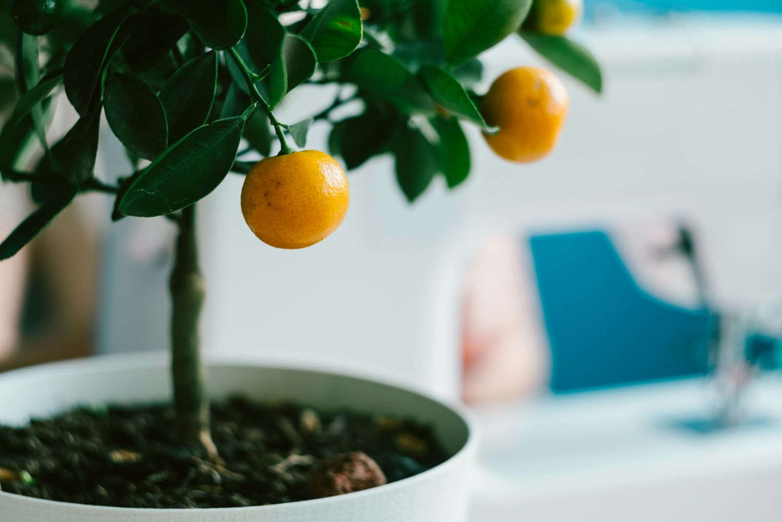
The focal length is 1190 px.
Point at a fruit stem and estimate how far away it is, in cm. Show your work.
Pixel: (260, 99)
Edges: (231, 47), (290, 152)
Apparent size = √((290 − 231)² + (152 − 47)²) = 120 px
True size ≈ 4.0 cm
Distance from the camera = focal length × true size / apparent size = 1190 × 4.0 / 120 = 39.7 cm
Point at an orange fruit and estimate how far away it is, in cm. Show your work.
Pixel: (295, 199)
Edges: (244, 215), (346, 181)
Apparent size = √((346 − 244)² + (215 − 181)²) = 108 px
True size ≈ 3.6 cm
Distance from the camera = focal length × true size / apparent size = 1190 × 3.6 / 108 = 39.7 cm
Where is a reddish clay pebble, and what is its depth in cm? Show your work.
Pixel: (346, 475)
Edges: (310, 483), (379, 468)
Apparent size = √((379 − 310)² + (483 − 468)²) = 71 px
True size ≈ 2.9 cm
Distance from the camera = focal length × true size / apparent size = 1190 × 2.9 / 71 = 48.6 cm
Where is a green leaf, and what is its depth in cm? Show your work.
Pixel: (184, 170)
Edges: (125, 215), (244, 122)
Apparent size = √((244 − 125)² + (215 − 122)²) = 151 px
True size ≈ 4.8 cm
Distance from the camera = focal length × true size / apparent size = 1190 × 4.8 / 151 = 37.8 cm
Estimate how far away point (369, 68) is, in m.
0.461
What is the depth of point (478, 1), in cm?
43.8
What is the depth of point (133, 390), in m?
0.626
